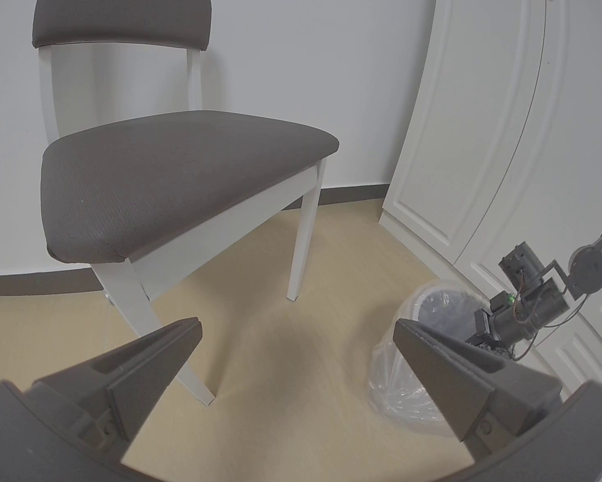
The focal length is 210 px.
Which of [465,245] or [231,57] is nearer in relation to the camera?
[231,57]

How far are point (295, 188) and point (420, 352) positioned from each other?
0.263 m

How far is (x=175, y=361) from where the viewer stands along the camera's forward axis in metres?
0.075

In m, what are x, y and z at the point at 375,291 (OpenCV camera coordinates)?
(0.235, 0.163, 0.658)

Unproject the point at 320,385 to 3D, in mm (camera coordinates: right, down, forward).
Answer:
(44, 318, 424)

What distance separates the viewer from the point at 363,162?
0.979 m

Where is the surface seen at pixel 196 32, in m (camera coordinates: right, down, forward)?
(-0.232, -0.456, 0.305)

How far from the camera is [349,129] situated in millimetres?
828

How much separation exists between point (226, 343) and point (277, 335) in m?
0.125

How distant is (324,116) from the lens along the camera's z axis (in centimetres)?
74.4

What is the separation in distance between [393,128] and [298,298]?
918mm

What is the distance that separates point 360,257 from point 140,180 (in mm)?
741

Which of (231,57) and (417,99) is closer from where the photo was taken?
(231,57)

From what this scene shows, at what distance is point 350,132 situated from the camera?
840 millimetres

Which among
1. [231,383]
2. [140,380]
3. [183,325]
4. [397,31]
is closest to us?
[140,380]

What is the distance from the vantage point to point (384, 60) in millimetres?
675

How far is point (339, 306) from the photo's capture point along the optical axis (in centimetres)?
59.9

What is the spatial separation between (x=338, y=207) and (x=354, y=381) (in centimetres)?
77.8

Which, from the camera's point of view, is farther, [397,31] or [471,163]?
[397,31]

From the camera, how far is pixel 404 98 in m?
0.835

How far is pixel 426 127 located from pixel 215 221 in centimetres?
79.9

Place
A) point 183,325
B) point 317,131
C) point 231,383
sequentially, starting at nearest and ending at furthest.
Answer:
point 183,325 < point 317,131 < point 231,383

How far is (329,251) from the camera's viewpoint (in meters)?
0.776
